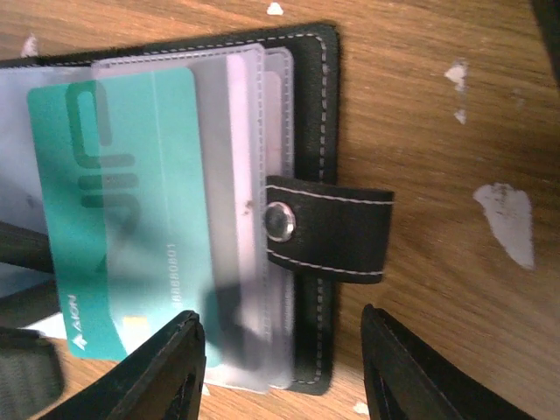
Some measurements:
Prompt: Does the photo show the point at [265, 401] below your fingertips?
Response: Yes.

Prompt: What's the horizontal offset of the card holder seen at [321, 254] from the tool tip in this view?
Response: 0.3 inches right.

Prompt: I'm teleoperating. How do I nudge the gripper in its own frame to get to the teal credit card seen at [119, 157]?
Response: 1.8 inches left / 1.7 inches up / 0.9 inches forward.

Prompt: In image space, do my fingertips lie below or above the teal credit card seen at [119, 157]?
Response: Below.

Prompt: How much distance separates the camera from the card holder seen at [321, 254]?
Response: Approx. 3.1 inches.

